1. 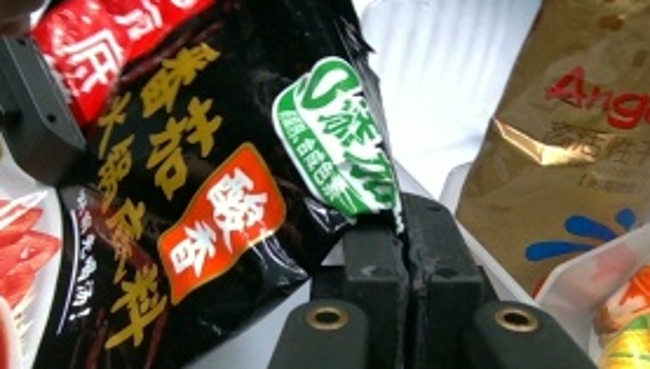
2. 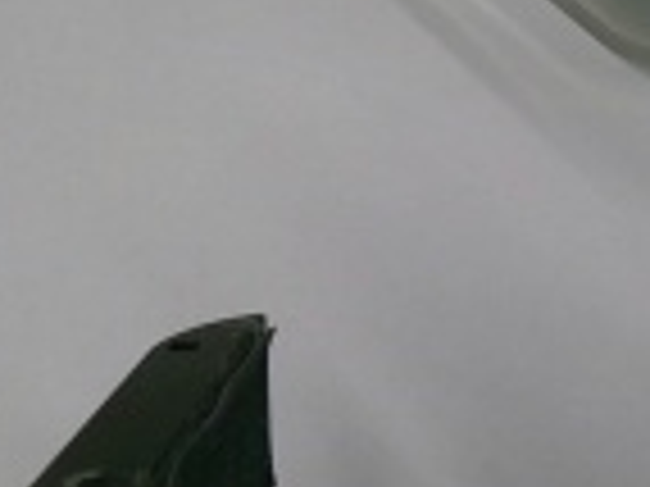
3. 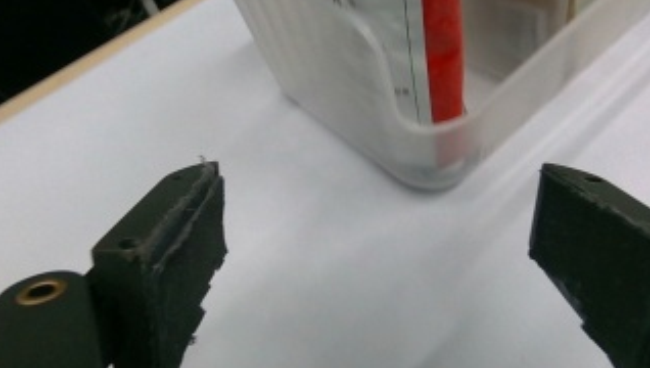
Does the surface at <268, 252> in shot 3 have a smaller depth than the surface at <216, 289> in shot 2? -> no
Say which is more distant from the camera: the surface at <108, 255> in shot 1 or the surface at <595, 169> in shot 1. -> the surface at <595, 169> in shot 1
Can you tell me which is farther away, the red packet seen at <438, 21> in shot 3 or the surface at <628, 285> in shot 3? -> the red packet seen at <438, 21> in shot 3
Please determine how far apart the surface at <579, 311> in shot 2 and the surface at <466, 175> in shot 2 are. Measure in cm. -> 3.5 cm
